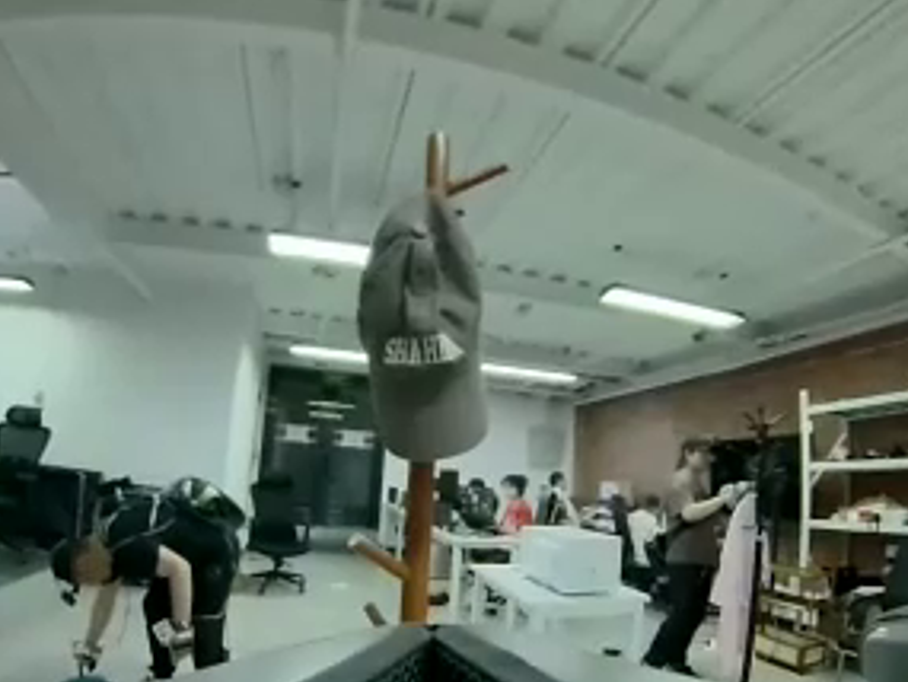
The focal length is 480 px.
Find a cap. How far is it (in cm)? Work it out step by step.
Position in the image: (425, 329)
Edge pixels: (413, 199), (426, 460)
Apparent size = sqrt((426 - 413)^2 + (460 - 199)^2) = 261 px
Actual size ≈ 26.2 cm
Depth = focal length * actual size / apparent size = 480 * 26.2 / 261 = 48.2 cm
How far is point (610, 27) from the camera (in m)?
1.448
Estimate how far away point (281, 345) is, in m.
4.710
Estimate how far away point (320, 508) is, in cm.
491.4
